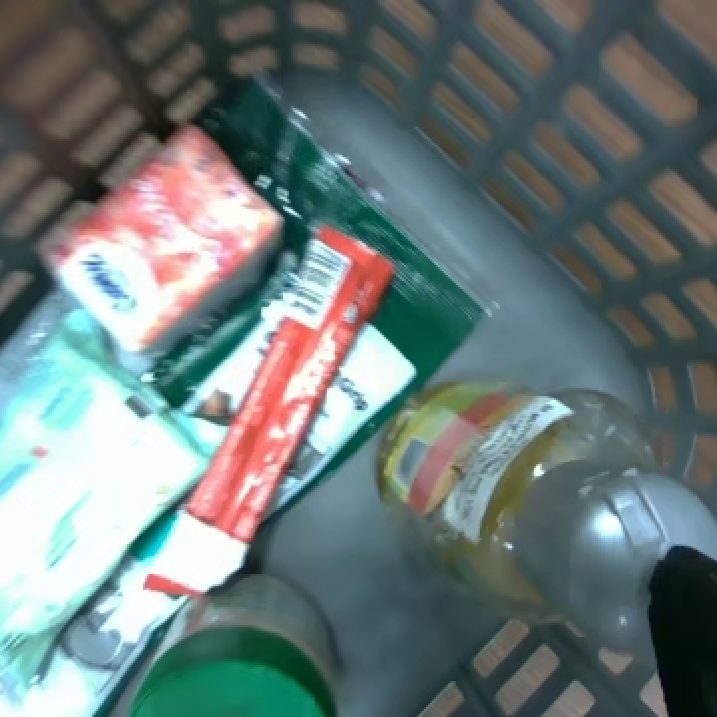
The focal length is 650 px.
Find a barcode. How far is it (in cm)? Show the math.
Location: (325, 267)
Edges: (300, 320), (332, 249)
Span in the image = √((332 − 300)² + (320 − 249)²) = 78 px
Real span ≈ 3.0 cm
Depth = focal length × real span / span in the image = 650 × 3.0 / 78 = 25.0 cm
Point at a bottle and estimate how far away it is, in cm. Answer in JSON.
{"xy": [524, 540], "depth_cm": 13.5}
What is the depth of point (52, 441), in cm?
23.8
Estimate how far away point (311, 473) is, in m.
0.257
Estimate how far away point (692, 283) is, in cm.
20.3
